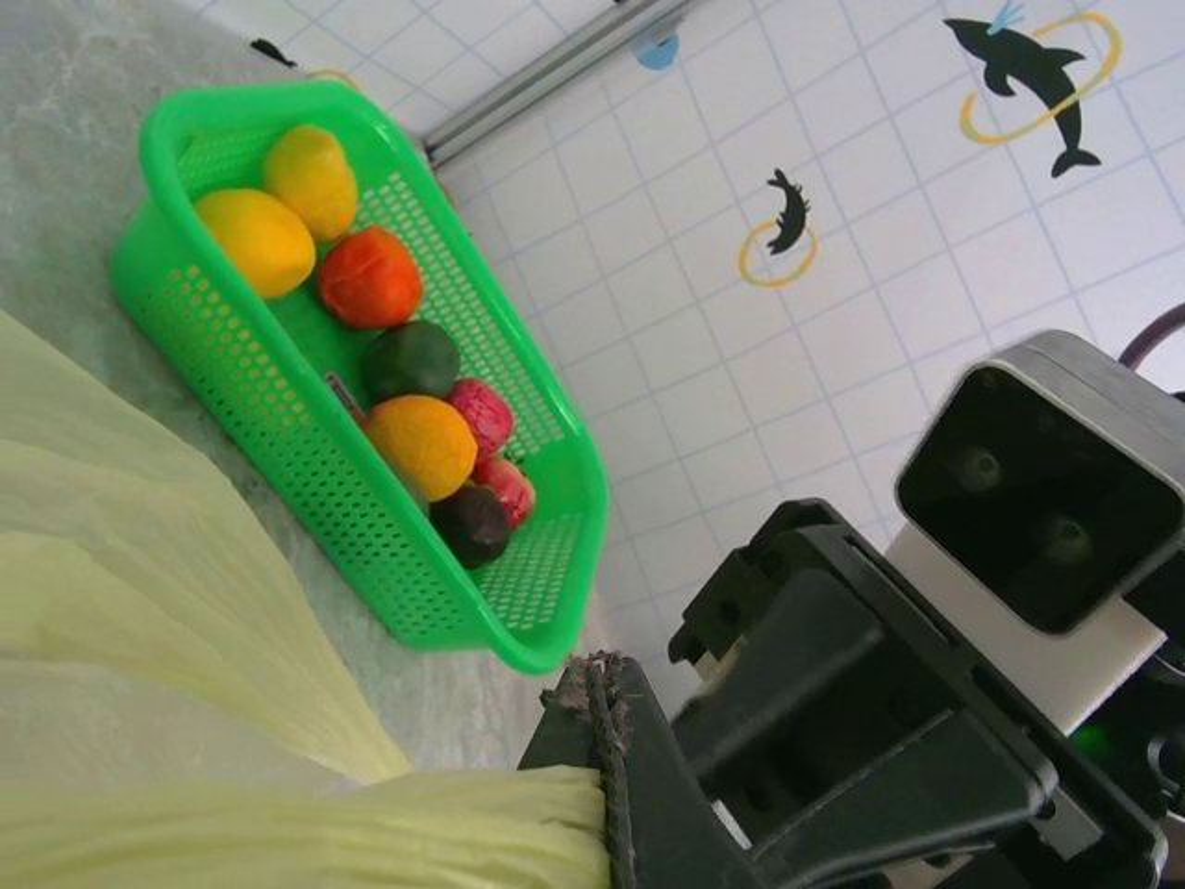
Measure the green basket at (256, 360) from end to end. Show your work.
Real span: about 37.2 cm
Edges: (165, 100), (583, 612)
Span in pixels = sqrt((583 - 165)^2 + (612 - 100)^2) = 661 px
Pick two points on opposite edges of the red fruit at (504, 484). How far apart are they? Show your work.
Real span: about 5.5 cm
Edges: (486, 461), (529, 515)
Span in pixels = sqrt((529 - 486)^2 + (515 - 461)^2) = 69 px
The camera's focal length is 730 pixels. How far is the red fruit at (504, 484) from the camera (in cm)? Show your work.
Depth = focal length * real span / span in pixels = 730 * 5.5 / 69 = 58.2 cm
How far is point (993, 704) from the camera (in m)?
0.146
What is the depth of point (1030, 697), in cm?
15.4
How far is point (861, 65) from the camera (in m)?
0.704
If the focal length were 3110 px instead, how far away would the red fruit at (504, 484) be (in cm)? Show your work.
Depth = focal length * real span / span in pixels = 3110 * 5.5 / 69 = 247.9 cm
